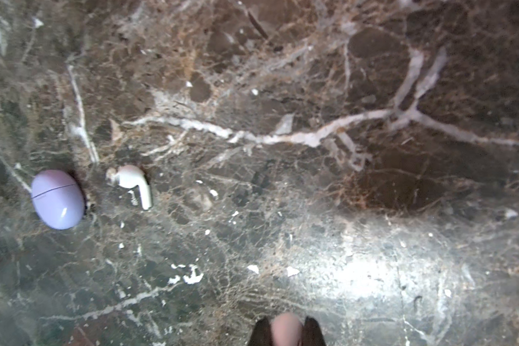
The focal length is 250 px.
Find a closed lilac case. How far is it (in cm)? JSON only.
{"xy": [56, 198], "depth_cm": 20.6}
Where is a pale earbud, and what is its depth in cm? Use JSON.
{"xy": [287, 340], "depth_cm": 8.4}
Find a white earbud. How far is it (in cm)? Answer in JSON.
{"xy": [134, 183], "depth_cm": 18.1}
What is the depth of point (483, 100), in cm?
10.1
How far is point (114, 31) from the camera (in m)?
0.166
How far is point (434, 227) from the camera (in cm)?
12.0
